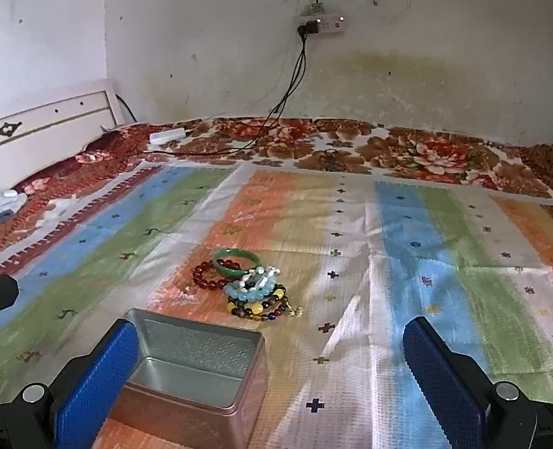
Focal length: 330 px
What depth does the camera see the surface at column 532, row 337 at?

12.5 inches

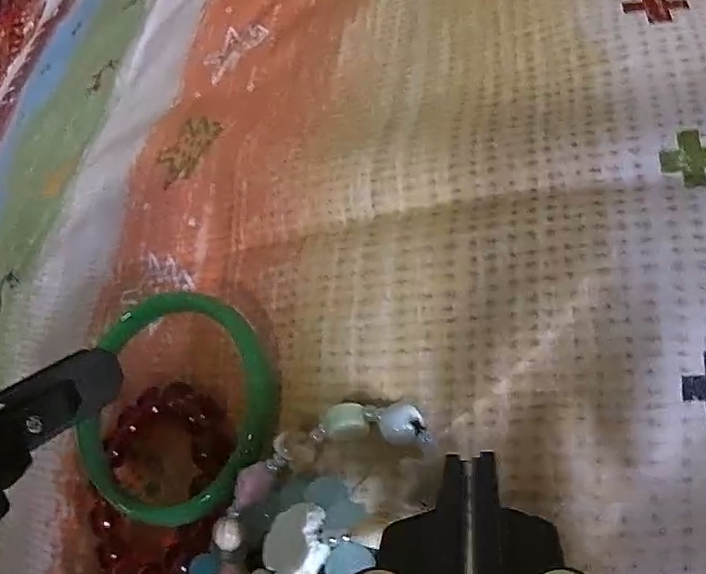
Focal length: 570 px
What depth does the camera see the surface at column 134, row 163 at?

10.4 inches

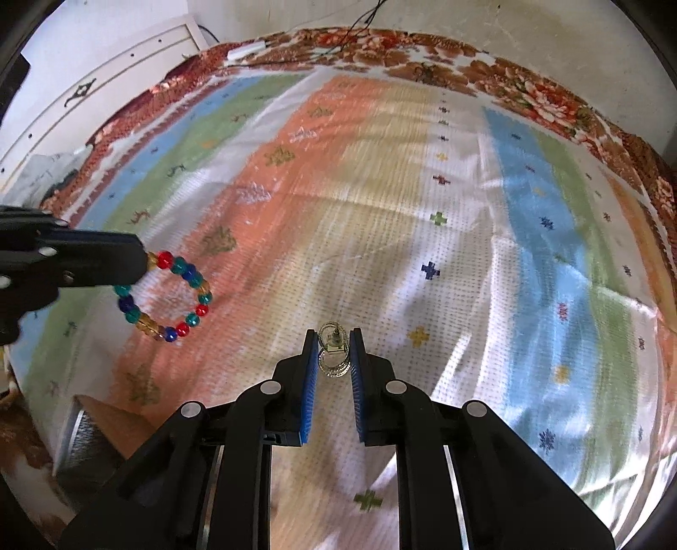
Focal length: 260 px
What depth does the camera see the surface at column 367, row 475 at?

4.8 inches

